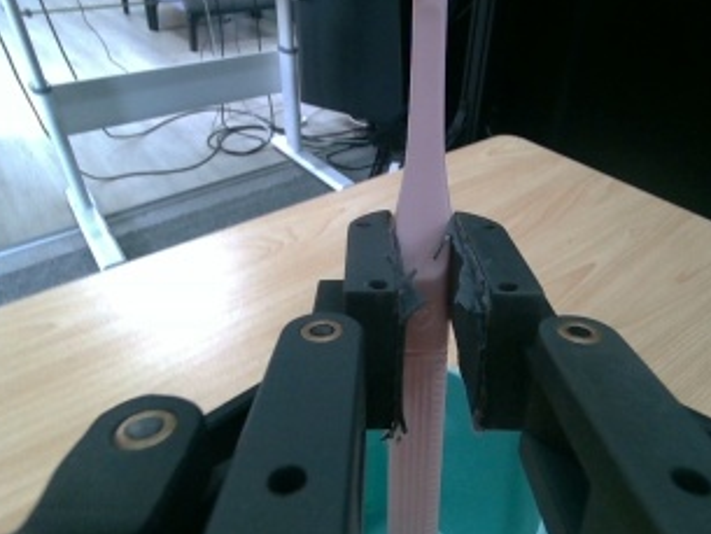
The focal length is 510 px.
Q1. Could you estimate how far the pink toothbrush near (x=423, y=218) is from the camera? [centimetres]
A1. The pink toothbrush near (x=423, y=218) sits about 10.3 cm away.

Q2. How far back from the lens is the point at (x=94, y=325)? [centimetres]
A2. I'd say 33.8 cm.

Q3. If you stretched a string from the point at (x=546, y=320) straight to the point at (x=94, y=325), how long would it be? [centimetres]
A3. About 32.9 cm.

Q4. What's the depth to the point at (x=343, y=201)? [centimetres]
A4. Estimated at 46.4 cm.

